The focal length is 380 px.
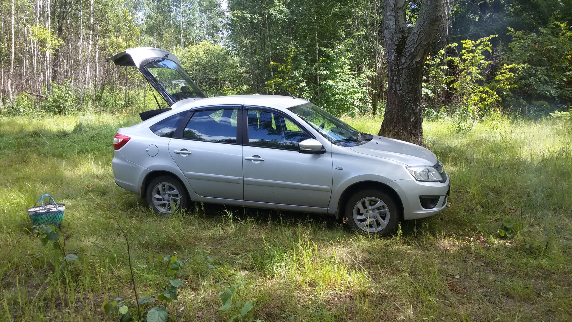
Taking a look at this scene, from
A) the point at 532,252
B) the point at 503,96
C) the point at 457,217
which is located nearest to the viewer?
the point at 532,252

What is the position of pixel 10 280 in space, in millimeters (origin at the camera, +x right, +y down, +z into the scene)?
(-2621, 1137, 3598)

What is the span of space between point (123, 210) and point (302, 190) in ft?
9.08

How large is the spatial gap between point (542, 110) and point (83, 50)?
3070 cm

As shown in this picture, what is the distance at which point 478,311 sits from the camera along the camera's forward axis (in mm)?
3141

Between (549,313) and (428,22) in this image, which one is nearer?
(549,313)

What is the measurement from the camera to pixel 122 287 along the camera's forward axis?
3484 mm

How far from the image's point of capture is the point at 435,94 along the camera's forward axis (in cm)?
1608

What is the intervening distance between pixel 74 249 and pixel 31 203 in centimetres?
219

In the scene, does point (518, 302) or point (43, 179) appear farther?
point (43, 179)

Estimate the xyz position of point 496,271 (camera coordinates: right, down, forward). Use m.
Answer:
(2.16, 1.13, 3.88)

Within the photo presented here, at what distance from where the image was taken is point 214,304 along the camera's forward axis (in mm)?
3234

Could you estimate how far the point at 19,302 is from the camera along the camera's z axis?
3.21 metres

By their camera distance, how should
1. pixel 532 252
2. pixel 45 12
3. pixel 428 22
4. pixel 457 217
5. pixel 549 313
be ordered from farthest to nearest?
pixel 45 12 > pixel 428 22 > pixel 457 217 > pixel 532 252 > pixel 549 313

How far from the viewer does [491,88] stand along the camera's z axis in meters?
14.9

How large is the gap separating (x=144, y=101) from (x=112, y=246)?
56.0 feet

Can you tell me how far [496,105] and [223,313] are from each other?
14.8m

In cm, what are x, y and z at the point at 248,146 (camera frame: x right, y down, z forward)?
(-49, -19, 494)

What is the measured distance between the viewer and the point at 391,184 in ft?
14.5

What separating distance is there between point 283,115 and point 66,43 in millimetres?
24251

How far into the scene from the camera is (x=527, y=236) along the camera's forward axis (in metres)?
4.56

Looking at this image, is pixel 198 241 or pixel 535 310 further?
pixel 198 241

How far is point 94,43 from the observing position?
26.9m
